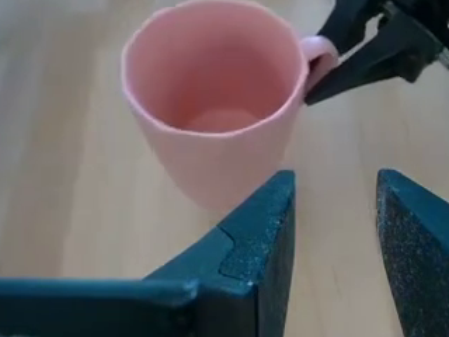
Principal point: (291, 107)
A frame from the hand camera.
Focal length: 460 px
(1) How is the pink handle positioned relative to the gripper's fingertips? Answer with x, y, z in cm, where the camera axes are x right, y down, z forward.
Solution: (0.6, -5.1, 15.3)
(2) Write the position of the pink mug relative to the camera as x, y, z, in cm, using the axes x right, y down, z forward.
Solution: (-4.5, -2.0, 28.6)
